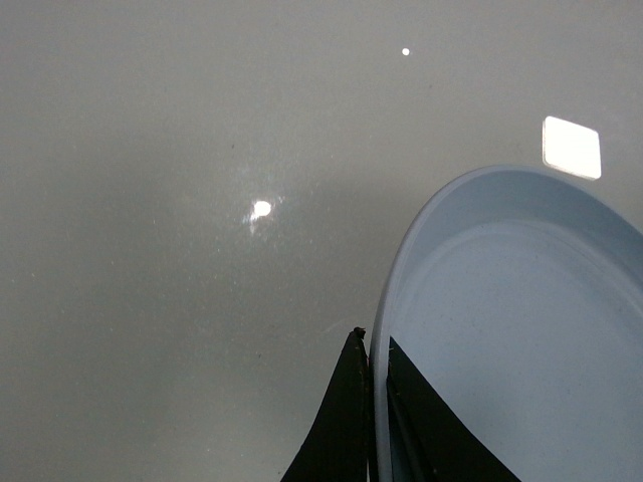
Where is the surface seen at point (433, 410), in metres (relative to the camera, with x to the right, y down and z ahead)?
(0.020, 0.030, 0.072)

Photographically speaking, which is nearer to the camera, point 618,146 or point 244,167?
point 244,167

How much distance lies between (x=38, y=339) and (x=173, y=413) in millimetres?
84

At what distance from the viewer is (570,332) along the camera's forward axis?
0.527ft

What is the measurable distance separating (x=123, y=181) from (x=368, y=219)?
16.5 cm

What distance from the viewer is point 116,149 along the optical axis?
27.1cm

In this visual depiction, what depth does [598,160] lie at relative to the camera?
34.6 cm

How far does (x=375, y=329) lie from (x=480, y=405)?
62mm

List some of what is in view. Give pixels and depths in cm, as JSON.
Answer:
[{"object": "plate", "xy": [502, 332], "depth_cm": 14.4}]

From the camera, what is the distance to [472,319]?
0.14 m

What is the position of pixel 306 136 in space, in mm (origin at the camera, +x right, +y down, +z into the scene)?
(-11, -83, 301)

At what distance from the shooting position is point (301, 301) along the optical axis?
24.6 cm

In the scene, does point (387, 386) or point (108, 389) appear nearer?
point (387, 386)

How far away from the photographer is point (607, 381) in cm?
15.8

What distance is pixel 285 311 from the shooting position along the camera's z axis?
242 mm

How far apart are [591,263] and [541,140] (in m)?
0.20

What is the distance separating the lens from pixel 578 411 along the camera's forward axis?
0.14 metres

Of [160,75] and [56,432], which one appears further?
[160,75]
